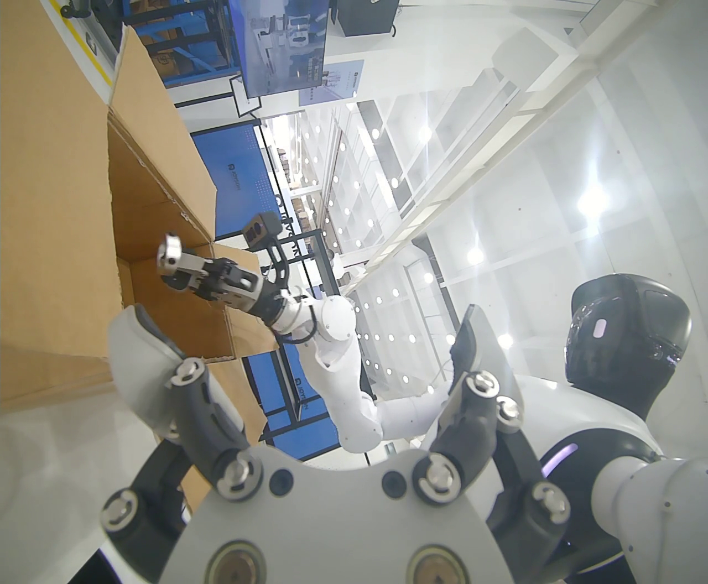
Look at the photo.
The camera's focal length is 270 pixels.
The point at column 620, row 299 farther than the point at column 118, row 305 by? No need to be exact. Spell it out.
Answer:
twenty-seven centimetres
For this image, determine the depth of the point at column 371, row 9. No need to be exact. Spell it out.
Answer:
two hundred sixty-four centimetres
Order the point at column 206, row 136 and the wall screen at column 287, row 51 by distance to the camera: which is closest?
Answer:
the wall screen at column 287, row 51
